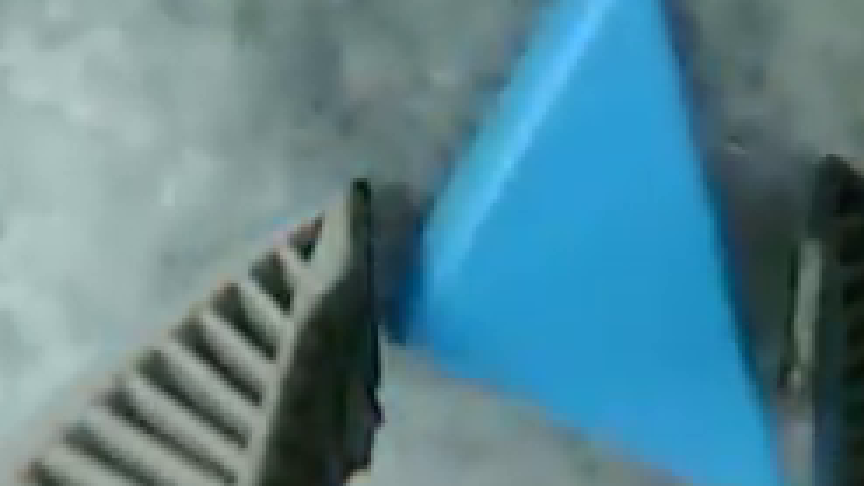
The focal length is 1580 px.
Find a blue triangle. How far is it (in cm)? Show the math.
Position in the image: (596, 232)
Edge pixels: (395, 282), (719, 206)
Span in the image = √((719 - 395)² + (282 - 206)²) = 333 px
Actual span ≈ 2.5 cm
Depth = focal length · actual span / span in the image = 1580 · 2.5 / 333 = 11.9 cm
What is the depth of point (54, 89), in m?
0.114
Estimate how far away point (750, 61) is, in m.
0.117
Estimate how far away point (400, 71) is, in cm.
11.5
